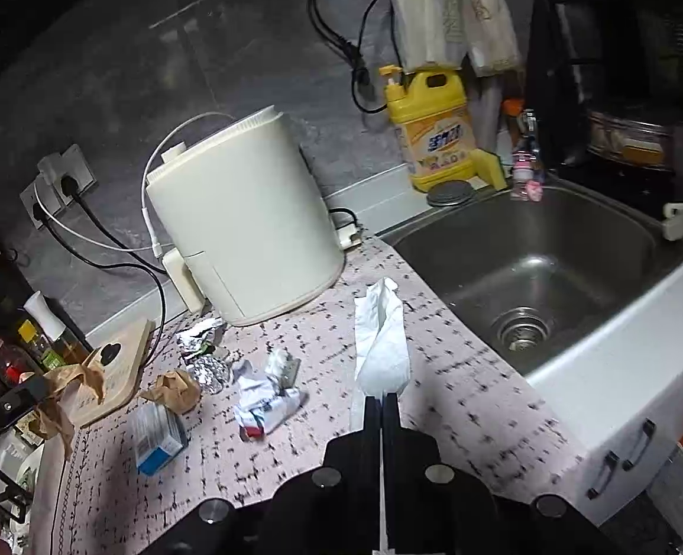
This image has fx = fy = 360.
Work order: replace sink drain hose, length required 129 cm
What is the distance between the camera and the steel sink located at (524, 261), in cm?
59.6 centimeters
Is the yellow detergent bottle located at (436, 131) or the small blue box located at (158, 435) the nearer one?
The small blue box
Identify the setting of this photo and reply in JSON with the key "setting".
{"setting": "kitchen"}
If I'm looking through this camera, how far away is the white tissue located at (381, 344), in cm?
14.3 centimeters
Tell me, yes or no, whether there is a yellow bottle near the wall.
Yes, there is.
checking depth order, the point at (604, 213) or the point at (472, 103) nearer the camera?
The point at (604, 213)
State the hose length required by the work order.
129 cm
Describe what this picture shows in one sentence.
A black gripper reaches over a cluttered kitchen counter, with a white piece of paper or tissue at its tips, a cream-coloured appliance behind it and a sink to the right.
